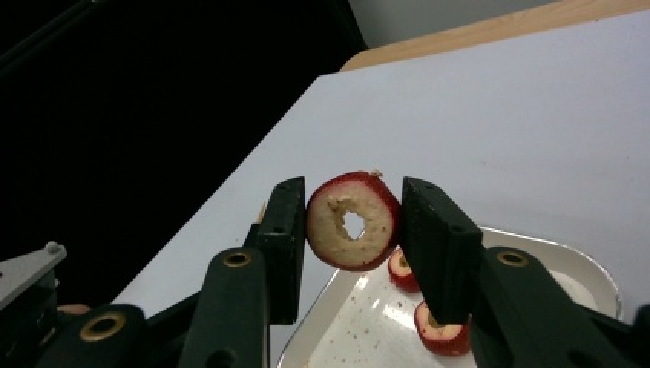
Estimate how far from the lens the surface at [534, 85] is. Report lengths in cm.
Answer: Around 28.1 cm.
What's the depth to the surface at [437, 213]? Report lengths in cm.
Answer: Around 7.6 cm.
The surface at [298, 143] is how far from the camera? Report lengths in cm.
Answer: Around 47.3 cm.
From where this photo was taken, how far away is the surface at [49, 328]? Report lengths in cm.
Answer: Around 18.2 cm.
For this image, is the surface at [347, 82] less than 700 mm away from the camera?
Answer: Yes.
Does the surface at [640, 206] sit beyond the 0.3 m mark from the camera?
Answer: No.
